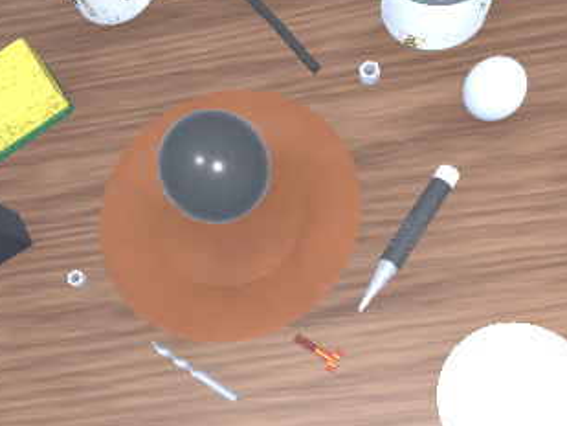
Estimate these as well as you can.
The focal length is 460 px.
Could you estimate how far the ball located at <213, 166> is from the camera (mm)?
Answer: About 254mm.
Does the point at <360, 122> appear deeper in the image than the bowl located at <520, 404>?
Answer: Yes.
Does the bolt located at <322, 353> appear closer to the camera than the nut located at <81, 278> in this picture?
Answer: Yes.
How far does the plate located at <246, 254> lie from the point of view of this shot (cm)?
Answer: About 30cm.
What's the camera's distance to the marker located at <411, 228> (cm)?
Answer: About 28cm.
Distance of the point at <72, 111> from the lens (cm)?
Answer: About 37cm.
